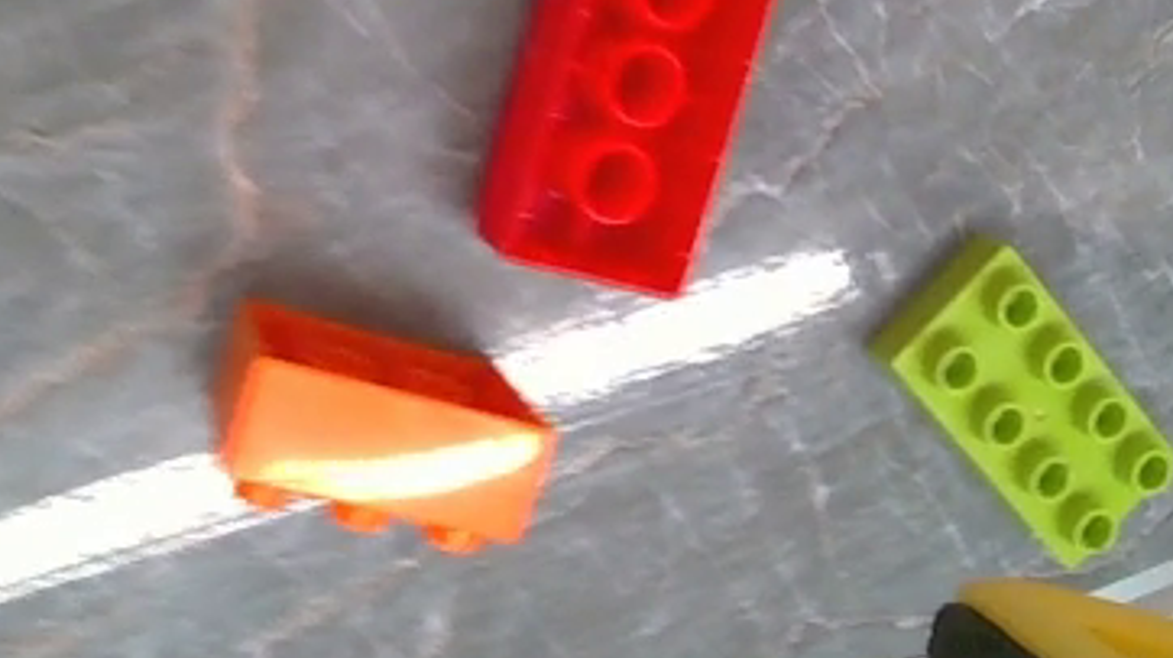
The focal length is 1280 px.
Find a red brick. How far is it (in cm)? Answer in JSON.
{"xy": [636, 69], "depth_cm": 20.0}
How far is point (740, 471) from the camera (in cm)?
24.0
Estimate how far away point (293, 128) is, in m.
0.210
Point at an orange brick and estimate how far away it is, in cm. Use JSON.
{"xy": [377, 429], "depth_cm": 18.8}
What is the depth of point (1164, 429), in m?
0.260
